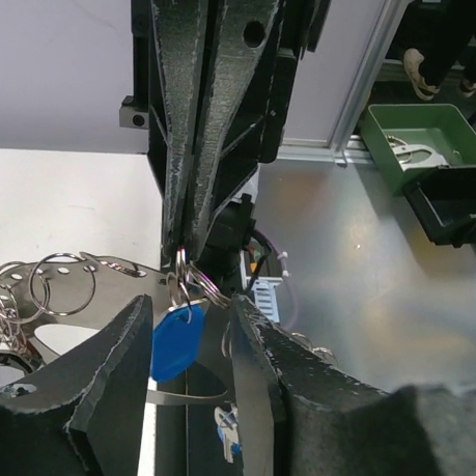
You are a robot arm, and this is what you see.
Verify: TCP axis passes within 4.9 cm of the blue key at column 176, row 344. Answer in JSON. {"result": true}
